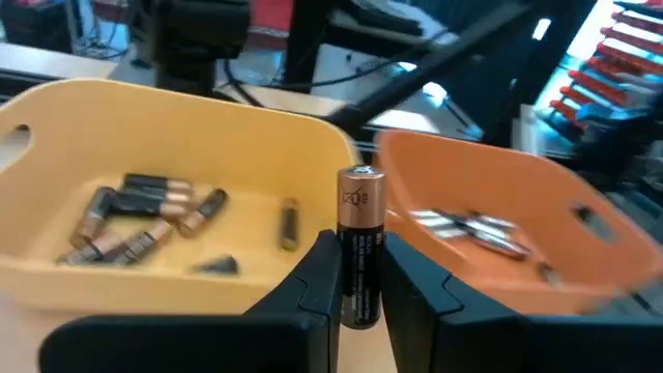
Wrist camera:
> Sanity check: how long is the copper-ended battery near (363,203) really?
Approximately 4.7 cm.
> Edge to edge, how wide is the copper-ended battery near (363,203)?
Approximately 1.2 cm.
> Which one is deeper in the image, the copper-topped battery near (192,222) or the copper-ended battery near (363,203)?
The copper-topped battery.
